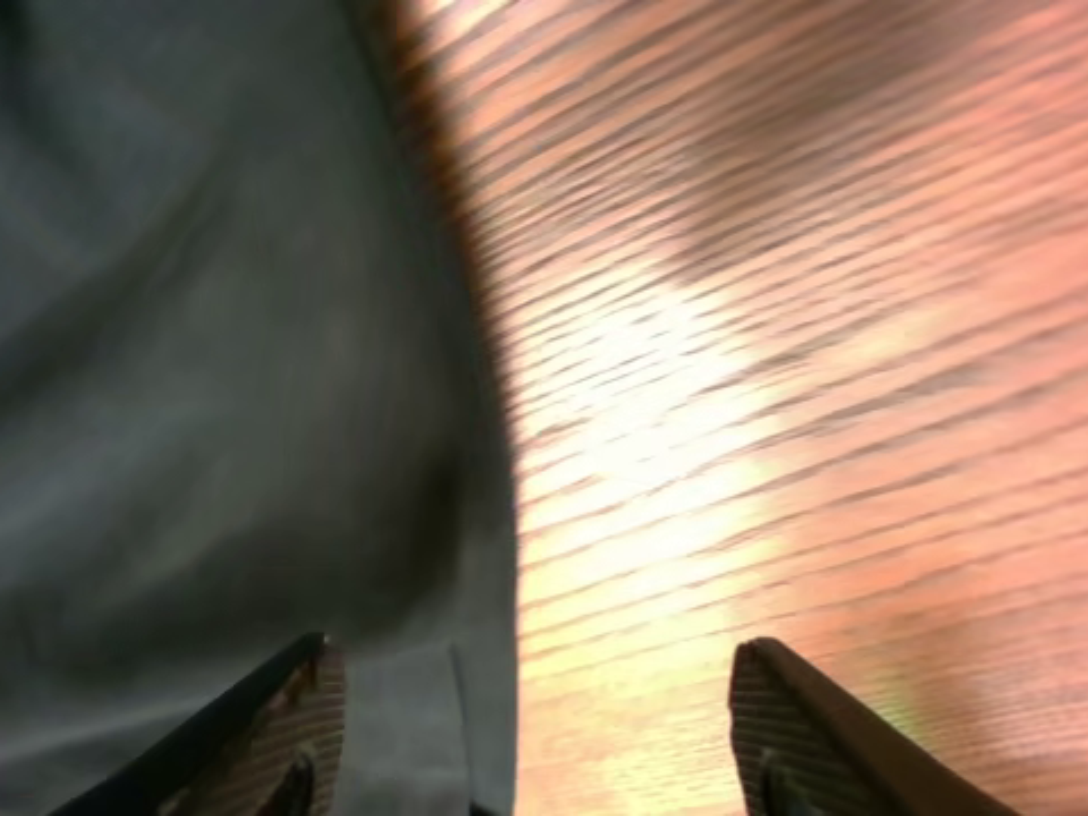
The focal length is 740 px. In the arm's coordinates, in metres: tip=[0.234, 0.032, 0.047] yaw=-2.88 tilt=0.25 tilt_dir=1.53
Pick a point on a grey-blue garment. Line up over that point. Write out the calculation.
Grey-blue garment: pixel (162, 440)
Going straight down, the gripper lands at: (558, 407)
Gap right in the image ~ -0.081 m
Gap up in the image ~ -0.012 m
Image right, in the arm's axes = (cos(yaw), sin(yaw)) = (cos(-2.88), sin(-2.88)) = (-0.966, -0.259)
Image up, in the arm's axes = (-sin(yaw), cos(yaw)) = (0.259, -0.966)
Move = gap right * image right + gap up * image up = -0.081 * (-0.966, -0.259) + (-0.012) * (0.259, -0.966) = (0.075, 0.033) m
Target = tip + move = (0.234, 0.032) + (0.075, 0.033) = (0.309, 0.065) m
Distance to move = sqrt(0.075**2 + 0.033**2) = 0.082 m
Lined up before the move (within 0.02 m)? 0.082 >= 0.02, so no
